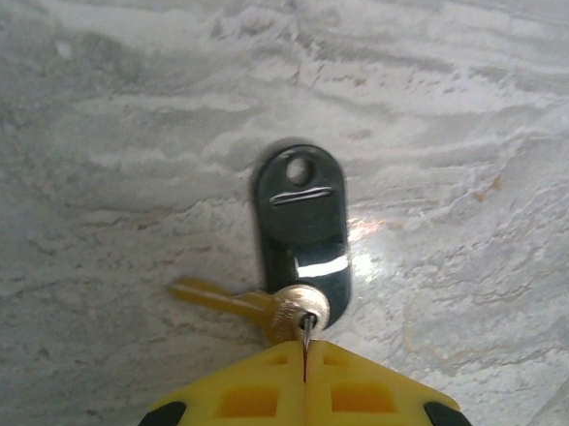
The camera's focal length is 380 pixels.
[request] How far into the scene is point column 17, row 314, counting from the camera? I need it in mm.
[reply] Maybe 74 mm.
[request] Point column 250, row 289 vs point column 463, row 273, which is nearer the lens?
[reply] It looks like point column 250, row 289 is nearer.
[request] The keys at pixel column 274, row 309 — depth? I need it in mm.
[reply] Maybe 92 mm.
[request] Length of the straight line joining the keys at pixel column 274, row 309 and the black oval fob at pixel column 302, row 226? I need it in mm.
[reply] Close to 21 mm.
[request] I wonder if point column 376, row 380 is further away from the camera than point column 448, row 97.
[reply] no
